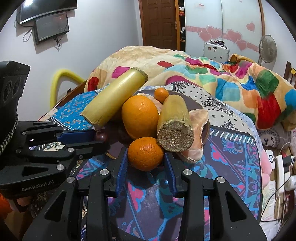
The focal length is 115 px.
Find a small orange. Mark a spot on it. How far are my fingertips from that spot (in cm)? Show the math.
Where the fingertips would meet: pixel (145, 154), depth: about 12.9 cm
Small orange: pixel (145, 153), depth: about 10.3 cm
Ahead = object depth - fingertip depth = 10.3 - 12.9 = -2.6 cm
Right of the fingertips: about 0.0 cm
Down from the fingertips: about -0.9 cm
Straight-line distance = sqrt(ahead^2 + right^2 + down^2) = sqrt((-2.6)^2 + 0.0^2 + (-0.9)^2) = 2.8 cm
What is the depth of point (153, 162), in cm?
10.3
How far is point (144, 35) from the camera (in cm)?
206.7
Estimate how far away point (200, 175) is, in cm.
12.6
